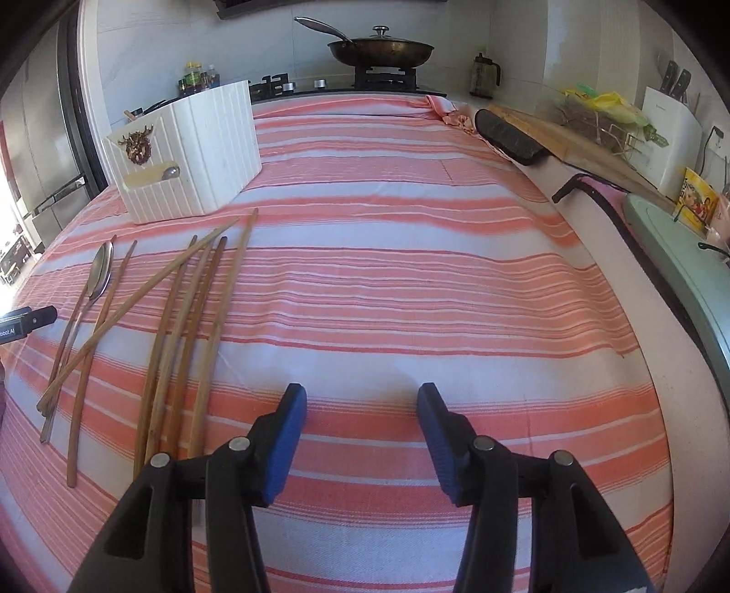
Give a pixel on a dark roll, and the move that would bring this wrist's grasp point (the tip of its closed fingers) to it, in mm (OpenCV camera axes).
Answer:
(507, 132), offset (211, -300, 170)

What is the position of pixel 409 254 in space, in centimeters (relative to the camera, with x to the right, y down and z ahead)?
(3.4, -4.2, 18.6)

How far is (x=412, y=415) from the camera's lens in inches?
4.65

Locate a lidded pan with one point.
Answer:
(381,49)

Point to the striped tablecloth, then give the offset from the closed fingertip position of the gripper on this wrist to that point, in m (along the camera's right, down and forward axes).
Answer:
[410,273], offset (0.031, -0.063, 0.045)

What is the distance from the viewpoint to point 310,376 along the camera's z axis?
132mm

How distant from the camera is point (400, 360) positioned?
0.445ft

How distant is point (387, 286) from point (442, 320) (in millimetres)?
40

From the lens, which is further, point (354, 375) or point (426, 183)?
point (426, 183)

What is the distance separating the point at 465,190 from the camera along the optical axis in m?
0.243

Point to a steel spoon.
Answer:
(98, 273)

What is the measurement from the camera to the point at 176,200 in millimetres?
225

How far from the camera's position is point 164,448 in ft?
0.338

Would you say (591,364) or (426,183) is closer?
(591,364)

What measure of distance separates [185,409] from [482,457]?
0.442 feet

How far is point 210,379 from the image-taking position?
128 millimetres

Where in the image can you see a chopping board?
(570, 136)

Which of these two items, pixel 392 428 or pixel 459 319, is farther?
pixel 459 319

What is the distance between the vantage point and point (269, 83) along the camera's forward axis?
0.643 m

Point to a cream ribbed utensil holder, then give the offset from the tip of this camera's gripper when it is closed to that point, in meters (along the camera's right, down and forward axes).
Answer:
[191,159], offset (-0.155, -0.179, 0.064)

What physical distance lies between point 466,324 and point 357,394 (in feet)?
0.234

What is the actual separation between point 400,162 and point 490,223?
0.488ft

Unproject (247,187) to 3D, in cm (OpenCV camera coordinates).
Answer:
(-12.6, -14.3, 27.2)
